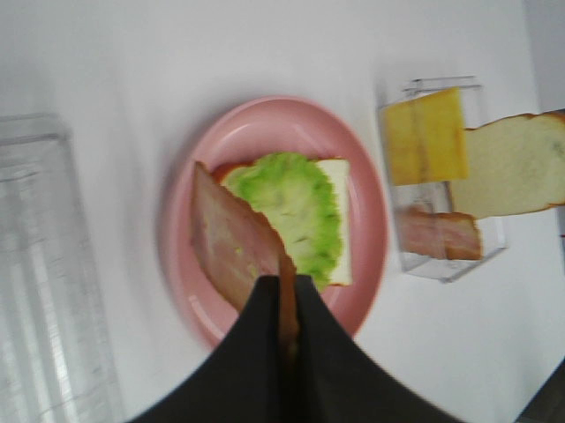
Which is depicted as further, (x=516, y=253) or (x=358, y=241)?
(x=516, y=253)

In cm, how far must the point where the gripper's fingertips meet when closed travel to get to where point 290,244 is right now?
21.0

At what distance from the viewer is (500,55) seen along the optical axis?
63.3cm

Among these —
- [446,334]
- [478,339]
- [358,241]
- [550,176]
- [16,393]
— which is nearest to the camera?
[16,393]

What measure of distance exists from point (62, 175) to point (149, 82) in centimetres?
8.6

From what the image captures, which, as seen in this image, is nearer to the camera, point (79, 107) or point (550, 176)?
point (79, 107)

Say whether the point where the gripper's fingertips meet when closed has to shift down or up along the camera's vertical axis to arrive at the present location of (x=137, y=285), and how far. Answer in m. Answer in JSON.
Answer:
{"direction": "down", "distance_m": 0.029}

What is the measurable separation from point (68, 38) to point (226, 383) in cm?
26.6

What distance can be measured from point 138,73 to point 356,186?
204 mm

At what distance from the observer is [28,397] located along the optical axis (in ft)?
0.786

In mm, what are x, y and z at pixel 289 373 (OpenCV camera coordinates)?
(2, 38, 91)

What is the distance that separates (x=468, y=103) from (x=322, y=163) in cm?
26.0

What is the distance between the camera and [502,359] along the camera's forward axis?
567mm

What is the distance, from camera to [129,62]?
29.2 cm

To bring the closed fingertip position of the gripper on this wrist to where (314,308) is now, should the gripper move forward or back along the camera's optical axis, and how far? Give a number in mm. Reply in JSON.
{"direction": "back", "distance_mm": 25}

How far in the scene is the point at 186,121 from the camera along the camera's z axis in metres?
0.315

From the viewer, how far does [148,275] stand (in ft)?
0.945

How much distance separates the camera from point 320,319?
9.2cm

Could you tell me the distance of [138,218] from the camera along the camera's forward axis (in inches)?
11.30

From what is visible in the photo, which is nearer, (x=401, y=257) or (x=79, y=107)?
(x=79, y=107)

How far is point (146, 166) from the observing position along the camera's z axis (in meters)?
0.293

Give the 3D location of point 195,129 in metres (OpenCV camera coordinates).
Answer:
(-0.062, -0.046, 0.318)

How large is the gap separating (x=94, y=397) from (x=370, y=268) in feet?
0.769

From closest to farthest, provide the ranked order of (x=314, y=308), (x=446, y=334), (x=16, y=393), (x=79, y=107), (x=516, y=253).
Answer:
(x=314, y=308)
(x=16, y=393)
(x=79, y=107)
(x=446, y=334)
(x=516, y=253)

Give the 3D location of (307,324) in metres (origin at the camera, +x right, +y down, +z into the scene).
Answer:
(0.005, 0.027, 0.090)

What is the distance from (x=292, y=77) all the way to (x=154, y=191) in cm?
16.2

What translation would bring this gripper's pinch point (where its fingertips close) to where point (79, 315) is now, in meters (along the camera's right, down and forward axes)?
(-0.119, 0.041, 0.138)
